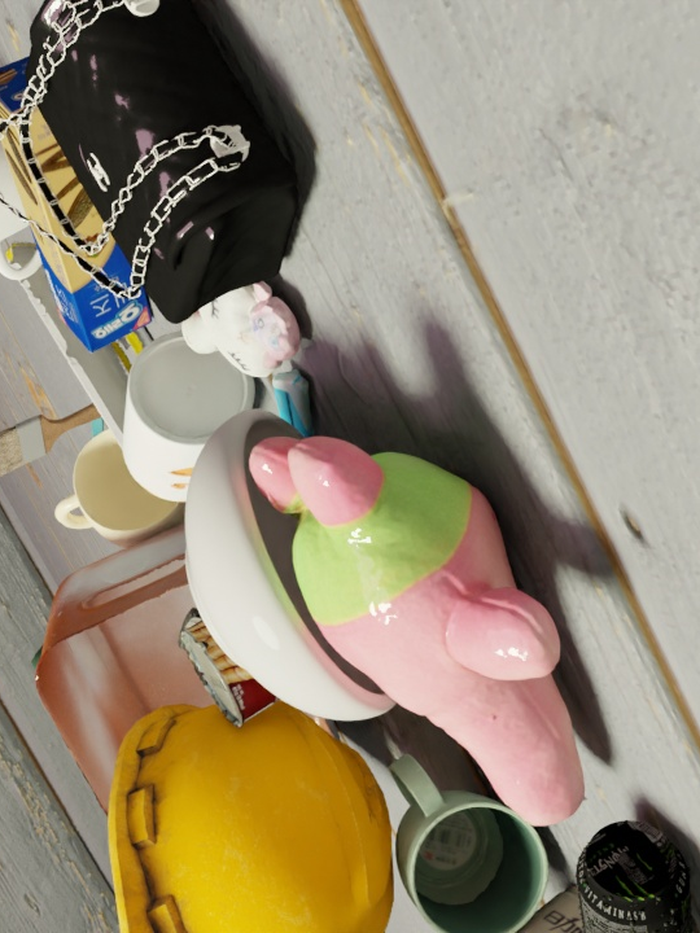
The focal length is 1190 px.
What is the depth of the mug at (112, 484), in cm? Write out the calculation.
Edge pixels: (87, 441), (172, 525)
Actual span: about 10.1 cm
Span in the image = sqrt((172 - 87)^2 + (525 - 441)^2) = 120 px
Distance from the camera = focal length * actual span / span in the image = 1190 * 10.1 / 120 = 100.2 cm
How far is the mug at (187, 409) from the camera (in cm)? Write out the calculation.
Edge pixels: (224, 357), (134, 479)
Actual span: about 10.0 cm
Span in the image = sqrt((224 - 134)^2 + (479 - 357)^2) = 152 px
Distance from the camera = focal length * actual span / span in the image = 1190 * 10.0 / 152 = 78.3 cm
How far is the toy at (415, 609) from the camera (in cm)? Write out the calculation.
Edge pixels: (331, 437), (547, 827)
Actual span: about 20.9 cm
Span in the image = sqrt((547 - 331)^2 + (827 - 437)^2) = 446 px
Distance from the camera = focal length * actual span / span in the image = 1190 * 20.9 / 446 = 55.8 cm
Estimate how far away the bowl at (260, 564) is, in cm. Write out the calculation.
Edge pixels: (235, 415), (347, 722)
Actual span: about 17.7 cm
Span in the image = sqrt((347 - 235)^2 + (722 - 415)^2) = 327 px
Distance from the camera = focal length * actual span / span in the image = 1190 * 17.7 / 327 = 64.4 cm
